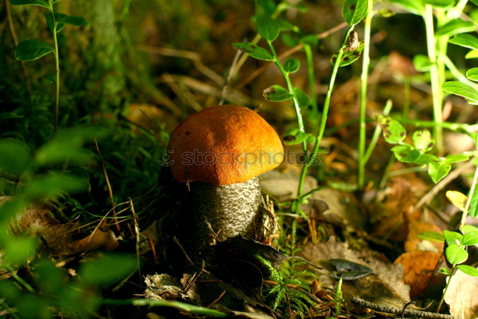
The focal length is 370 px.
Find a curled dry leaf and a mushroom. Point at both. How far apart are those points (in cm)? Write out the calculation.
Curled dry leaf: at (59, 232), depth ≈ 24.2 cm
Mushroom: at (223, 167), depth ≈ 21.5 cm
Difference across the image ≈ 11.5 cm
Depth difference = 24.2 − 21.5 = 2.7 cm
Total distance = √(difference across the image² + depth difference²) = √(11.5² + 2.7²) = 11.8 cm
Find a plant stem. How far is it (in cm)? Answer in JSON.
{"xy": [324, 113], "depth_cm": 24.3}
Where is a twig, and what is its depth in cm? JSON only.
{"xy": [284, 56], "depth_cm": 33.4}
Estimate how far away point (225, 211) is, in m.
0.25
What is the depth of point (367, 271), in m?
0.26
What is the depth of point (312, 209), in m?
0.29
